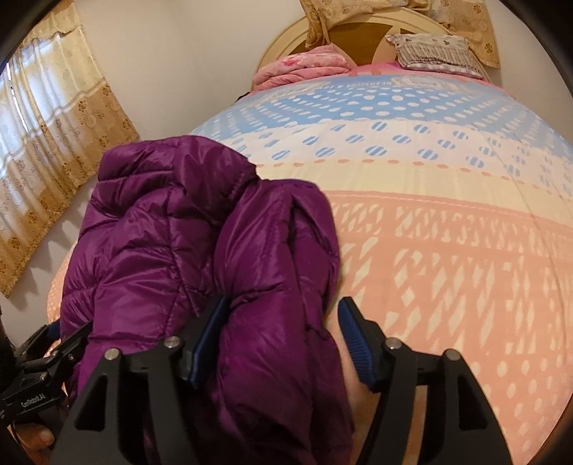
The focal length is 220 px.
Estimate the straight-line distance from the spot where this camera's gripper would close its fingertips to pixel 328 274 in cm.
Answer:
3.4

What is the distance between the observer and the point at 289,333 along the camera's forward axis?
0.087m

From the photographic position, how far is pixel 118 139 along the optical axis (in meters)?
1.112

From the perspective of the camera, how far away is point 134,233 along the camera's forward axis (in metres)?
0.129

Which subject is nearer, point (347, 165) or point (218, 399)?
point (218, 399)

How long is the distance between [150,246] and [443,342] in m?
0.196

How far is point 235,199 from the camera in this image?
0.500 feet

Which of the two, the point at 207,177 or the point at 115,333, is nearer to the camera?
the point at 115,333

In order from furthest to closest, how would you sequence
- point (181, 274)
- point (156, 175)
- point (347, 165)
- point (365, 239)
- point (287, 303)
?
point (347, 165), point (365, 239), point (156, 175), point (181, 274), point (287, 303)

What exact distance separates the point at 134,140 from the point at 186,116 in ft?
1.958

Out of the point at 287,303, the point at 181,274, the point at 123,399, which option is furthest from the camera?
the point at 181,274

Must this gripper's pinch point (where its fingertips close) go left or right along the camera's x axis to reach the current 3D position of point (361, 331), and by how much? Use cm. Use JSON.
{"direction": "right", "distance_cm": 3.4}

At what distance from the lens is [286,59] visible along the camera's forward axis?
945mm

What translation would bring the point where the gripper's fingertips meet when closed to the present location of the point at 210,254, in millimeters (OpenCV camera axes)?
(-46, -30, 11)

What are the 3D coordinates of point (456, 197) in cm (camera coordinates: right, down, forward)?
(17.8, -4.7, 16.4)

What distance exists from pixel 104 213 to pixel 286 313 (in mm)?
186

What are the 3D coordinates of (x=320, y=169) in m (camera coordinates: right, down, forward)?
(0.052, -0.096, 0.264)

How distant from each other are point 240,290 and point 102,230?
145mm

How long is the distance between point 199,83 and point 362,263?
2.303 metres

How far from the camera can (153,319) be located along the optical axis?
0.102 metres

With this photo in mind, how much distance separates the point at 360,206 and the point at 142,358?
20.4 centimetres

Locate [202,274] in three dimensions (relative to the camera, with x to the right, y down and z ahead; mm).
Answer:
(-48, 18, 130)

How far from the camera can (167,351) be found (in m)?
0.067

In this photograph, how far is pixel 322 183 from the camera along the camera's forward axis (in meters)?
0.241

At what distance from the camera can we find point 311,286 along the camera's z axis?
120 millimetres

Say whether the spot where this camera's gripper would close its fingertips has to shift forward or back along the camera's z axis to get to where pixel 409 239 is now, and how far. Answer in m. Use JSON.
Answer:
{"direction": "forward", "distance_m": 0.026}

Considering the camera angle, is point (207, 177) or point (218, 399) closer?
point (218, 399)
